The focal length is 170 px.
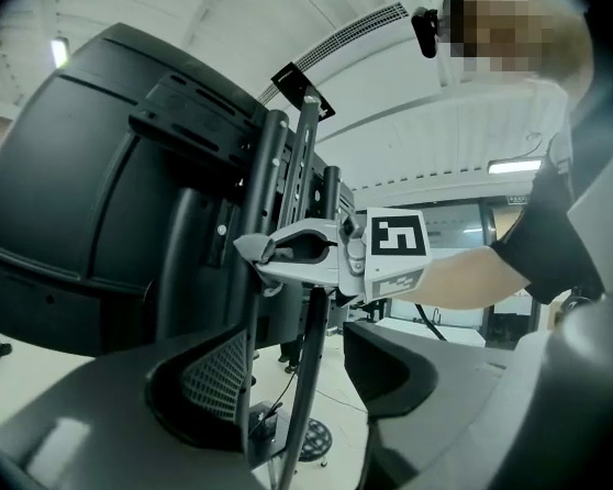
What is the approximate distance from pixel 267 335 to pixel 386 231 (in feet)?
1.152

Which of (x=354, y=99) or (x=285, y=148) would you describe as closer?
(x=285, y=148)

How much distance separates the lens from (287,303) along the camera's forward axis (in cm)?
41.9

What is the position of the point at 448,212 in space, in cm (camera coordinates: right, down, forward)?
(265.0, -59.8, 256.5)

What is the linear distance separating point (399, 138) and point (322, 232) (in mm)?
2390

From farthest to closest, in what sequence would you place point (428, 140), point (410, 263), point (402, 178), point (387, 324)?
point (402, 178), point (387, 324), point (428, 140), point (410, 263)

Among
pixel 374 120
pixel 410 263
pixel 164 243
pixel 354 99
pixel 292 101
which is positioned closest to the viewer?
pixel 410 263

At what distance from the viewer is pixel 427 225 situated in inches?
110.03

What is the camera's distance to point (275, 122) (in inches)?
10.46

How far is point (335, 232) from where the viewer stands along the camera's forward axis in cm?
21.6

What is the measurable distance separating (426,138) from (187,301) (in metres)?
2.676

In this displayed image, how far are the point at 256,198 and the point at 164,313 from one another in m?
0.246

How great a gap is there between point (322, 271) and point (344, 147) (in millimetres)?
2457

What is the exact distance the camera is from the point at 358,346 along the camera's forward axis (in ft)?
0.243

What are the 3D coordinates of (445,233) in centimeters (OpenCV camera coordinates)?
(253.5, -20.9, 256.5)

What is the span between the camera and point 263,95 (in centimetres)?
116.3

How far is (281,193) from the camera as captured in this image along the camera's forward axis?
13.43 inches

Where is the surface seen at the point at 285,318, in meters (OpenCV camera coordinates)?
(-0.054, 0.191, 0.410)

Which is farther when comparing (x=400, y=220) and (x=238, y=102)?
(x=238, y=102)

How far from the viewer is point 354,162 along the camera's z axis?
2.438 m

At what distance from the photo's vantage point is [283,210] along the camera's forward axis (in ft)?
1.115

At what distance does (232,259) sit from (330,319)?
19.48 inches
